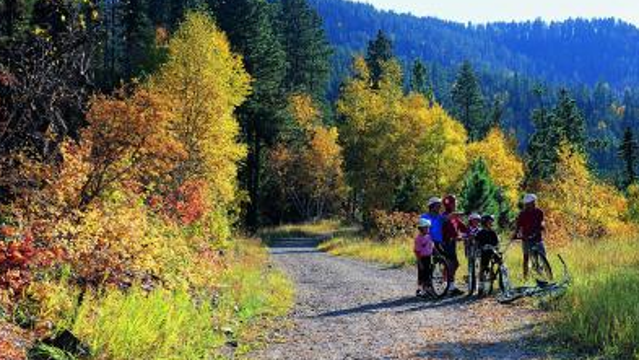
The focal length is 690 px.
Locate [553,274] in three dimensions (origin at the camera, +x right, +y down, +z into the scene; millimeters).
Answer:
(5111, 2067, 14887)

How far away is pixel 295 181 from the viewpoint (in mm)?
61357

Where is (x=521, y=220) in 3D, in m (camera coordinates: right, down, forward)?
(4.24, 0.86, 14.34)

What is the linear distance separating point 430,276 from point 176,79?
21.2 metres

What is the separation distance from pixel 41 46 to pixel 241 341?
491 cm

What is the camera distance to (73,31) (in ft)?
31.1

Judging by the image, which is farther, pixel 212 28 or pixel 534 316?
pixel 212 28

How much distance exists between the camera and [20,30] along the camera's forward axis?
12.8 meters

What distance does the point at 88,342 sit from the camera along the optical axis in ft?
25.6

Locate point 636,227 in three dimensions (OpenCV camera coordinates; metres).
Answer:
(18.93, 2.86, 40.10)

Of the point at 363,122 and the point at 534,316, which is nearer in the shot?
the point at 534,316

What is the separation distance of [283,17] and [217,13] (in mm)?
16669

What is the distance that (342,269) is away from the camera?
22175 mm

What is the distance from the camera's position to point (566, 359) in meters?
8.17

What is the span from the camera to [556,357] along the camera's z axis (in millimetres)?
8324

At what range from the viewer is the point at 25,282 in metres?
8.53

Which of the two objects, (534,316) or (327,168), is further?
(327,168)

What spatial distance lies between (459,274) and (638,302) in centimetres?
865

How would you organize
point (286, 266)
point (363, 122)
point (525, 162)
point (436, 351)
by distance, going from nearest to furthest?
point (436, 351), point (286, 266), point (363, 122), point (525, 162)

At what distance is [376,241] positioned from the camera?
3280 centimetres

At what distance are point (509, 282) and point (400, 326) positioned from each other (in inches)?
155

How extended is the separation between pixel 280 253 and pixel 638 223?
2430 centimetres

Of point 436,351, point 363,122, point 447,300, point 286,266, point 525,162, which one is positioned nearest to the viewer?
point 436,351
